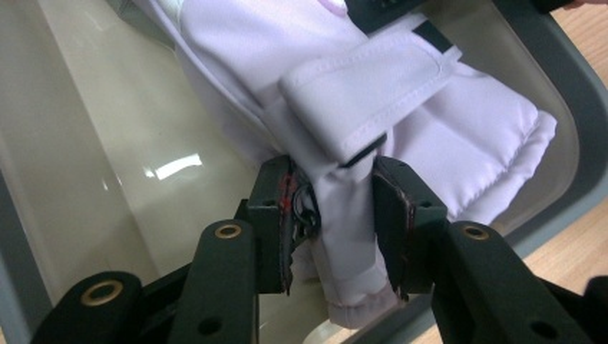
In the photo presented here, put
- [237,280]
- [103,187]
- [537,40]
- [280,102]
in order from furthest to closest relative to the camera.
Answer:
1. [103,187]
2. [537,40]
3. [280,102]
4. [237,280]

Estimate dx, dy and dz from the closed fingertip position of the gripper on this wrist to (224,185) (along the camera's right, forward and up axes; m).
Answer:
(-0.053, 0.058, 0.000)

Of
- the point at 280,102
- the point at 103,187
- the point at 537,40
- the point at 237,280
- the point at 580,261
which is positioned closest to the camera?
the point at 237,280

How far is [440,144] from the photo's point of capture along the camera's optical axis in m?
0.119

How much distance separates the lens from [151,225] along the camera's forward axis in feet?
0.521

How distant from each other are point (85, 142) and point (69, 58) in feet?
0.189

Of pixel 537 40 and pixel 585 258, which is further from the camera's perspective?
pixel 585 258

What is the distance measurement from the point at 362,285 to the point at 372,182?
0.031 meters

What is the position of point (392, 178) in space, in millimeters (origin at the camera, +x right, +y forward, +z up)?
(24, 84, -2)

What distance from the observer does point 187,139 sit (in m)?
0.175

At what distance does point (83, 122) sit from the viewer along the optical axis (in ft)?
0.534

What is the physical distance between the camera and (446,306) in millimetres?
67

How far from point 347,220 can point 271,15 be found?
0.065 meters

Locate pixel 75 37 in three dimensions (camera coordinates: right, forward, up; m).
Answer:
(-0.133, 0.179, 0.078)

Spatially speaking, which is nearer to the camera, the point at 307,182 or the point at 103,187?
the point at 307,182

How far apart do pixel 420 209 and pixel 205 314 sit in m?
0.049

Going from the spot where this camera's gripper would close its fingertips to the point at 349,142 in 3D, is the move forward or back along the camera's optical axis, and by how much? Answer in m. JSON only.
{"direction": "back", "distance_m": 0.034}

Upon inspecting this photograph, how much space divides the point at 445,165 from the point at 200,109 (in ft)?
0.448

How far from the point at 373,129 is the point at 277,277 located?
4.4cm

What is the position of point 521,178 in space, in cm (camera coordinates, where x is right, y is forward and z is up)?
(8.3, 11.8, -0.2)

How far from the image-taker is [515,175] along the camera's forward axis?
118 mm

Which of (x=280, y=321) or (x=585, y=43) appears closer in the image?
(x=280, y=321)

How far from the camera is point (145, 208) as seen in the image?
0.527 feet

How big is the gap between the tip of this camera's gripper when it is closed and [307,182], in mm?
25

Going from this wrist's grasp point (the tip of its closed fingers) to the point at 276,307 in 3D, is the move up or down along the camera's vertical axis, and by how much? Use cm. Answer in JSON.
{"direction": "down", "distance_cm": 6.2}

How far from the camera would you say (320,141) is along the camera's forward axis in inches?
3.27

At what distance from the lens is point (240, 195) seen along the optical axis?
0.562ft
